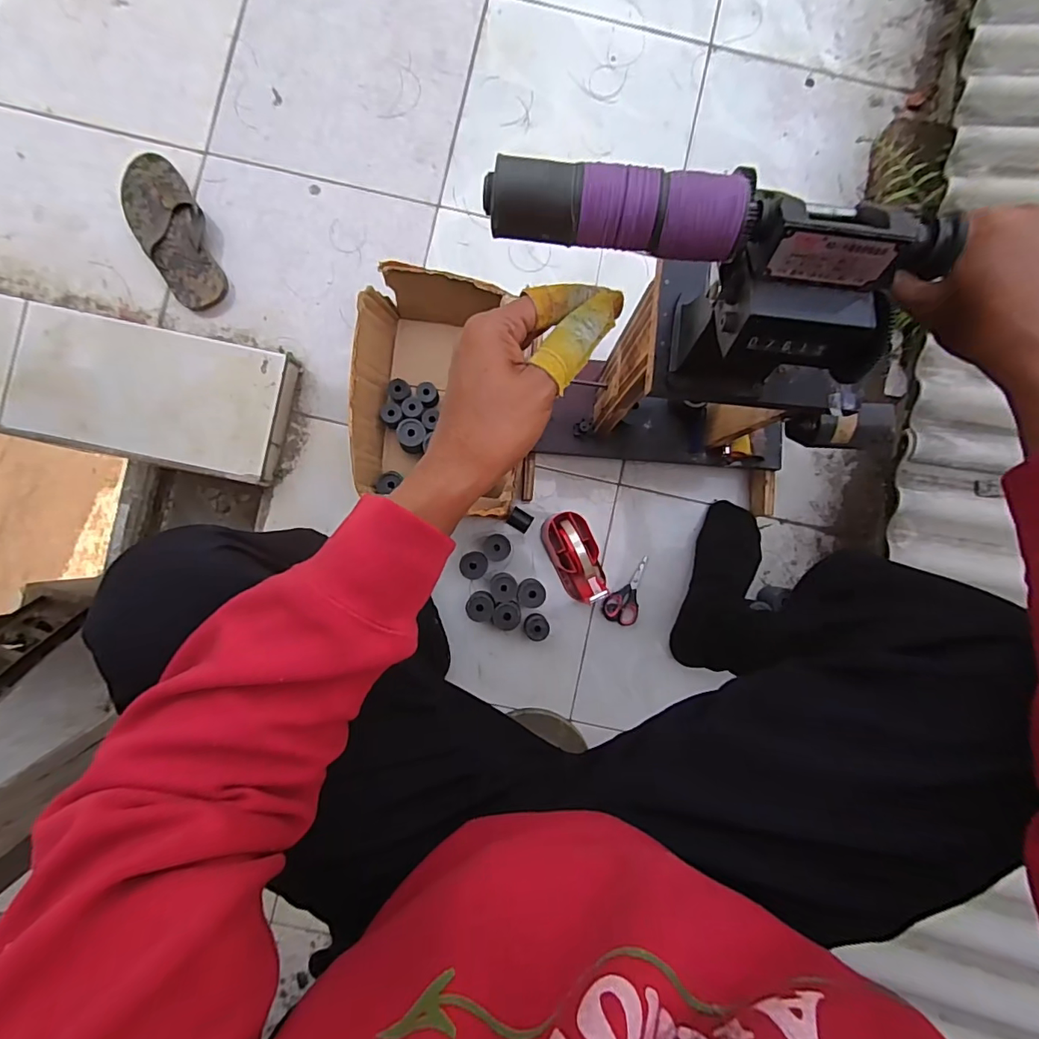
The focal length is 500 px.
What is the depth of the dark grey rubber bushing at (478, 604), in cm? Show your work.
Edge pixels: (480, 590), (480, 623)
Real size ≈ 5.3 cm
Size in the image = 623 - 590 = 33 px
Depth = focal length * real size / size in the image = 500 * 5.3 / 33 = 80.3 cm
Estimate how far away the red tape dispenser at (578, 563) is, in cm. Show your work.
Edge pixels: (557, 513), (595, 602)
Real size ≈ 15.3 cm
Size in the image = sqrt((595 - 557)^2 + (602 - 513)^2) = 97 px
Depth = focal length * real size / size in the image = 500 * 15.3 / 97 = 78.9 cm
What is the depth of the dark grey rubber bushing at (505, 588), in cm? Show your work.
Edge pixels: (503, 572), (503, 603)
Real size ≈ 5.1 cm
Size in the image = 603 - 572 = 31 px
Depth = focal length * real size / size in the image = 500 * 5.1 / 31 = 82.3 cm
